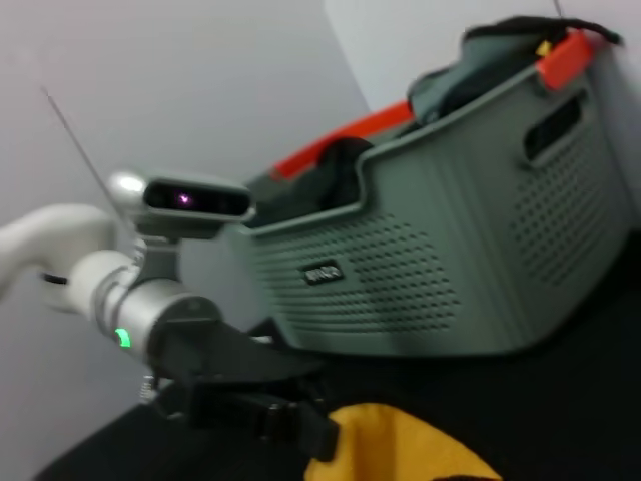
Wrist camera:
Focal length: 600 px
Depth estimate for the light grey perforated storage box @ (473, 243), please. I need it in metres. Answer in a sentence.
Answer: Looking through the camera, the light grey perforated storage box @ (473, 243) is about 0.443 metres away.
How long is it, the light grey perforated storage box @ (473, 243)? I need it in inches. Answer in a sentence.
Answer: The estimate for the length of the light grey perforated storage box @ (473, 243) is 14.6 inches.
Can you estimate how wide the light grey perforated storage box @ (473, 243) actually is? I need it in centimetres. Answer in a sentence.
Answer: To fit around the light grey perforated storage box @ (473, 243), the fingers should spread 18.6 centimetres.
